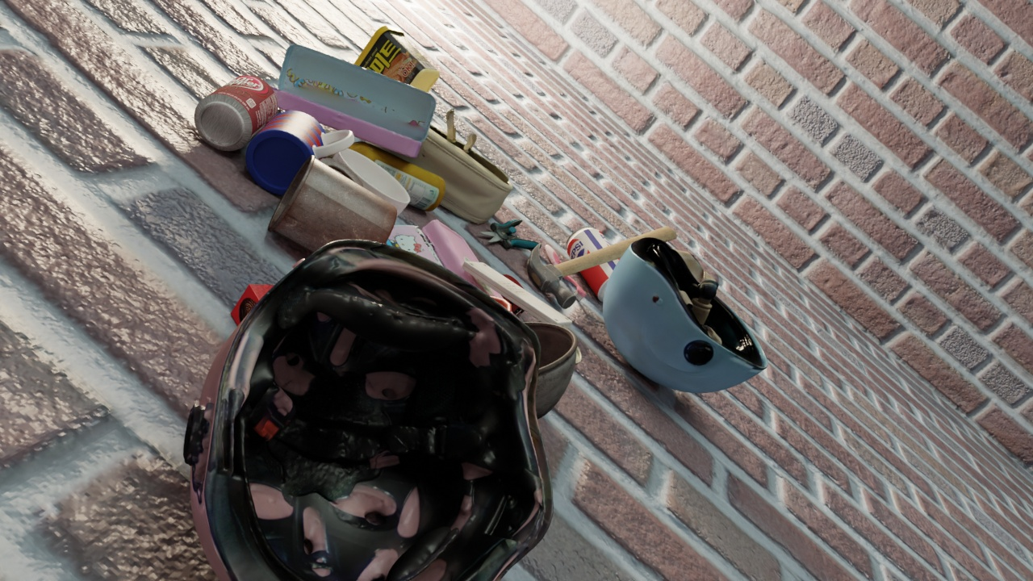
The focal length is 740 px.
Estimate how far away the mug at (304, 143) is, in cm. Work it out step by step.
Edges: (266, 191), (350, 130)
True size ~ 11.7 cm
Size in the image = sqrt((350 - 266)**2 + (191 - 130)**2) = 104 px
Distance from the camera = focal length * true size / size in the image = 740 * 11.7 / 104 = 83.2 cm
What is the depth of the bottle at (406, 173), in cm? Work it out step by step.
Edges: (349, 148), (445, 192)
True size ~ 14.2 cm
Size in the image = sqrt((445 - 349)**2 + (192 - 148)**2) = 106 px
Distance from the camera = focal length * true size / size in the image = 740 * 14.2 / 106 = 99.1 cm
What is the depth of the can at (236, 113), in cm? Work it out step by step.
Edges: (264, 80), (206, 142)
True size ~ 9.8 cm
Size in the image = sqrt((264 - 206)**2 + (142 - 80)**2) = 85 px
Distance from the camera = focal length * true size / size in the image = 740 * 9.8 / 85 = 85.3 cm
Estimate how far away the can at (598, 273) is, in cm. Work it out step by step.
Edges: (583, 227), (599, 300)
True size ~ 12.6 cm
Size in the image = sqrt((599 - 583)**2 + (300 - 227)**2) = 75 px
Distance from the camera = focal length * true size / size in the image = 740 * 12.6 / 75 = 124.3 cm
